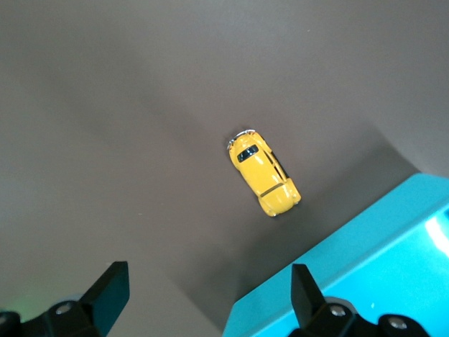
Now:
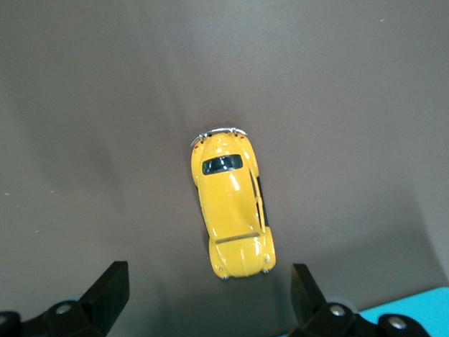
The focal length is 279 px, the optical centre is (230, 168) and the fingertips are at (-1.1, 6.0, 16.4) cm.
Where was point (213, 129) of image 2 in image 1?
[236, 135]
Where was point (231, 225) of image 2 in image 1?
[265, 184]
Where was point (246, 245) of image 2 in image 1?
[278, 192]
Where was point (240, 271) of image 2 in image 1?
[282, 208]
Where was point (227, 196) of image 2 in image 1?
[257, 169]
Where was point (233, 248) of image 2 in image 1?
[272, 197]
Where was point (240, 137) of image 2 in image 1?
[252, 134]
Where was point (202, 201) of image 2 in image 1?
[245, 177]
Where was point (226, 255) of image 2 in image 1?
[270, 202]
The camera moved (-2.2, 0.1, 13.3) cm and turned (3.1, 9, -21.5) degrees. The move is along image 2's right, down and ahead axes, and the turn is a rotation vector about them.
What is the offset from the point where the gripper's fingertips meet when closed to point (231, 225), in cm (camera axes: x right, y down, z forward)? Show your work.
Same point in image 1: (265, 184)
Lens distortion: small, but the point shifts too little to triangulate reliably
Depth ~ 18.7 cm
Right of the camera = (x - centre x) * depth / focal length = (231 - 230) * 18.7 / 279 = 0.1 cm
Down from the camera = (y - centre y) * depth / focal length = (225 - 168) * 18.7 / 279 = 3.8 cm
Offset = (right, down, depth) - fingertips = (0.1, 3.8, 18.7) - (-1.1, 6.0, 16.4) = (1.2, -2.2, 2.3) cm
Would the fingertips close on that exact spot? no
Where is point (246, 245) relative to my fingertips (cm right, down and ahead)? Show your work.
Same point in image 1: (278, 192)
Lens distortion: small
Corrected for the turn = (278, 192) rotated by (-3.1, -9, 21.5) degrees = (220, 214)
Shift in y = 214 - 245 = -31 px
Pixels from centre = 214 - 168 = 46 px
Depth = (focal length * move down - pixels from centre * move ahead) / shift = (279 * 0.1 - 46 * 13.3) / (-31) = (27.9 - 611.8) / (-31) = -583.9 / (-31) = 18.8 cm
Right of the camera = (x - centre x) * depth / focal length = (246 - 230) * 18.8 / 279 = 1.1 cm
Down from the camera = (y - centre y) * depth / focal length = (245 - 168) * 18.8 / 279 = 5.2 cm
Offset = (right, down, depth) - fingertips = (1.1, 5.2, 18.8) - (-1.1, 6.0, 16.4) = (2.2, -0.8, 2.4) cm
Would the fingertips close on that exact spot? no
